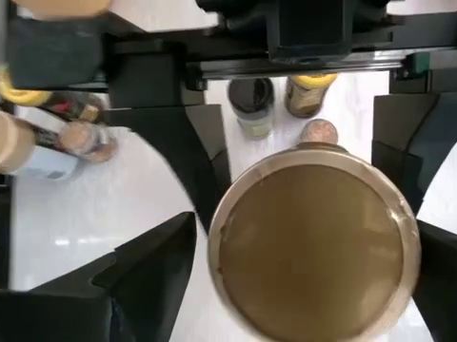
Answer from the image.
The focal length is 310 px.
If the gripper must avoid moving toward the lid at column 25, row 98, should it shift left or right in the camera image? right
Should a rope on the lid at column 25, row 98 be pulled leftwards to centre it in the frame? no
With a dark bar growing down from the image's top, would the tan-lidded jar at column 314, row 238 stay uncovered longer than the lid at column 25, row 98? yes
